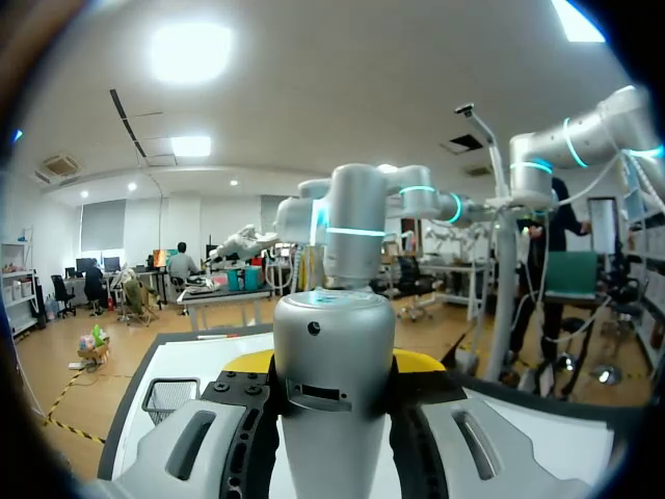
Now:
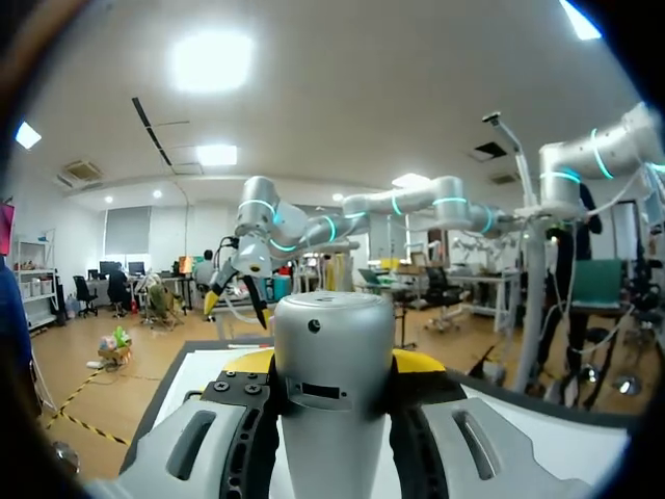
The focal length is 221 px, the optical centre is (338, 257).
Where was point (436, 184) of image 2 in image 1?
[403, 173]
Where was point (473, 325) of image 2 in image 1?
[446, 314]
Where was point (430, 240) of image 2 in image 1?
[404, 230]
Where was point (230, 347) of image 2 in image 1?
[199, 338]
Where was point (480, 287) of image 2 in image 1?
[453, 276]
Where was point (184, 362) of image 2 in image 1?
[155, 355]
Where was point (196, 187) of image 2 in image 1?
[170, 179]
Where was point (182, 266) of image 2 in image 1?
[156, 260]
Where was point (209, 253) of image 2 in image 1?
[182, 245]
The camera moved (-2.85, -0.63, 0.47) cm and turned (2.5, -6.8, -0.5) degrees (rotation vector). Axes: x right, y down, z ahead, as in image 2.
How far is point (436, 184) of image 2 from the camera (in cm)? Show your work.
In image 1: (403, 173)
Lens distortion: too large to triangulate
Depth ≈ 66.6 cm
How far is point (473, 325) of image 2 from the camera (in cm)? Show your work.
In image 1: (446, 314)
Lens distortion: too large to triangulate
Depth ≈ 268.2 cm
